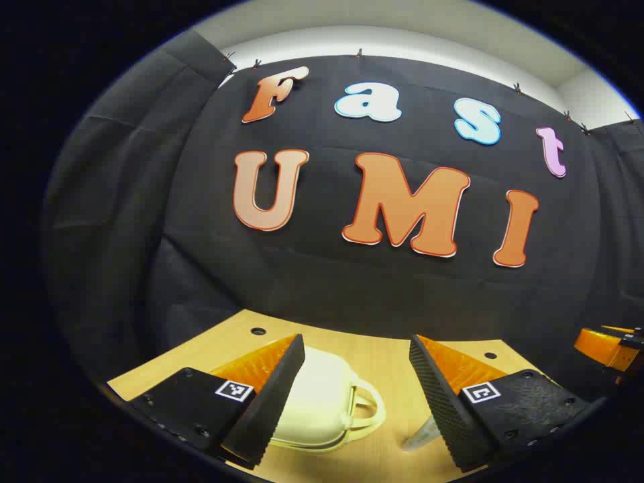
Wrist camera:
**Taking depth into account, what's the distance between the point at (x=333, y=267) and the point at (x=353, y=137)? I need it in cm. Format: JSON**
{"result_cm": 46.8}

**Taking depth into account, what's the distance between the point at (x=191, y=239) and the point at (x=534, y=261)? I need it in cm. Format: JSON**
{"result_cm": 124.5}

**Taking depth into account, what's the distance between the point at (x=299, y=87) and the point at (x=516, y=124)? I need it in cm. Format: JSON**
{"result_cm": 77.1}

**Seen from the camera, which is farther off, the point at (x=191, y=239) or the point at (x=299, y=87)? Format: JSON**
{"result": "point at (x=191, y=239)"}

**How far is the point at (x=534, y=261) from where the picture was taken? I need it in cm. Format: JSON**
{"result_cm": 43.1}

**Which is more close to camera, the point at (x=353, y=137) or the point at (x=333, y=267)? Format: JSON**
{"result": "point at (x=353, y=137)"}

